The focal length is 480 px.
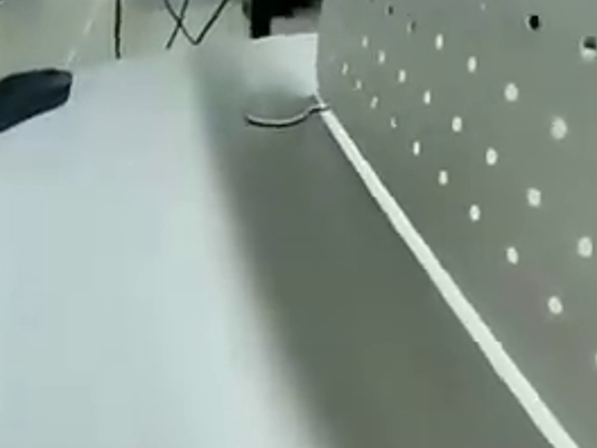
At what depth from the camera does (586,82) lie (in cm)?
11.0

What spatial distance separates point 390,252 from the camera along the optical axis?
0.764 feet

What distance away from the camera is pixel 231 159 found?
0.996 feet

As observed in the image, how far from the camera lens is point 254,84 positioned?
398 millimetres

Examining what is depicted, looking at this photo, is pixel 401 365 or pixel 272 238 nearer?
pixel 401 365

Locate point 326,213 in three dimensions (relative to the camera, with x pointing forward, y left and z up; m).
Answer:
(0.259, -0.015, 0.005)

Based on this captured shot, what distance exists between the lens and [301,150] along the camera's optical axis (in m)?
0.311

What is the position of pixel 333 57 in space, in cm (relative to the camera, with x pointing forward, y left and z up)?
(31.1, -1.8, 11.2)

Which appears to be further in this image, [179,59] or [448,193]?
[179,59]

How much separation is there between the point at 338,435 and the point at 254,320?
0.064m

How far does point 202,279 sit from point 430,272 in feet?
0.356

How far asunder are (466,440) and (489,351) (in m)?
0.043

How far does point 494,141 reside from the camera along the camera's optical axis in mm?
156

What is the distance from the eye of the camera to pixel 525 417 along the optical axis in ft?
0.508

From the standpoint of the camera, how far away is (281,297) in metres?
0.211

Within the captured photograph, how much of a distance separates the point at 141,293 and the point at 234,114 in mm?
179

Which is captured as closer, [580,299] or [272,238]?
[580,299]

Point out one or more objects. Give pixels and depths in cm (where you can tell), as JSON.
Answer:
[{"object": "black cable", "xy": [277, 123]}, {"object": "white table", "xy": [93, 360], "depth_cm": 18.7}]
